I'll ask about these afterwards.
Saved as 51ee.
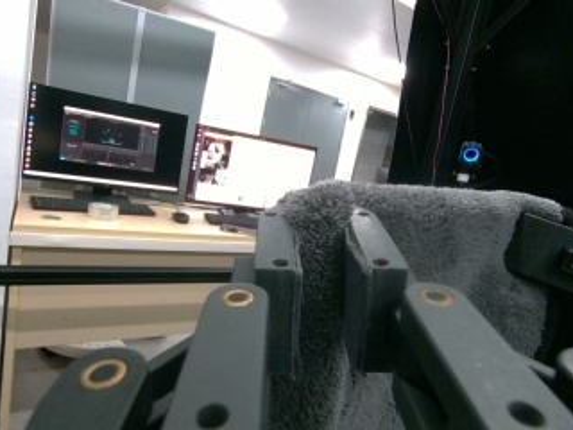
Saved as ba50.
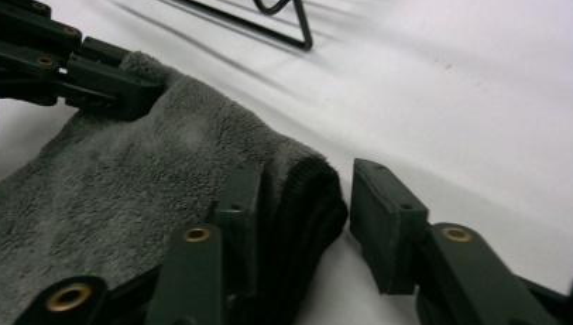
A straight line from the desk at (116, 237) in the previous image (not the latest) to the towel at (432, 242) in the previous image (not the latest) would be 1.23 meters long.
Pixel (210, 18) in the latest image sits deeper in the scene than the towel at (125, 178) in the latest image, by 0.09 meters.
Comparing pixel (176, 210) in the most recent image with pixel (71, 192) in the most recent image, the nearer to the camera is pixel (176, 210) in the most recent image.
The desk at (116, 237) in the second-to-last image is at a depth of 1.21 meters.
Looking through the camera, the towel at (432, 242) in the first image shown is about 0.12 meters away.
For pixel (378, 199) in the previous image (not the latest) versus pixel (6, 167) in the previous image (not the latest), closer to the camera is pixel (378, 199) in the previous image (not the latest).
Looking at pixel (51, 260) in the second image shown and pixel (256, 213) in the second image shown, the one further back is pixel (51, 260) in the second image shown.
